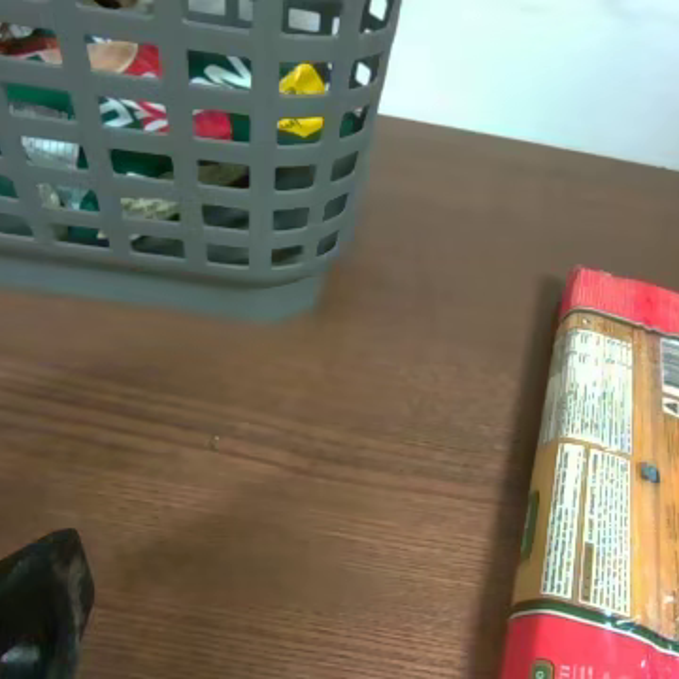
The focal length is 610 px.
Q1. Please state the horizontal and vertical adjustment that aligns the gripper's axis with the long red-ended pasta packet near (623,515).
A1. 92 millimetres right / 98 millimetres down

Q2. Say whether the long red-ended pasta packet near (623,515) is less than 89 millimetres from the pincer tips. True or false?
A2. False

